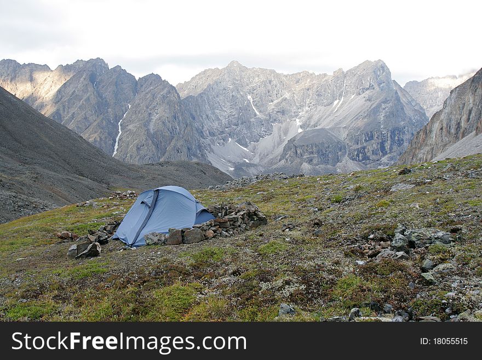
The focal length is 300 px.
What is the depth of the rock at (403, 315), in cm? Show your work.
Edge pixels: (396, 317), (412, 316)
Physical span ≈ 38.5 cm
Apparent span = √((412 - 396)² + (317 - 316)²) = 16 px
Depth = focal length × physical span / apparent span = 300 × 38.5 / 16 = 721.9 cm
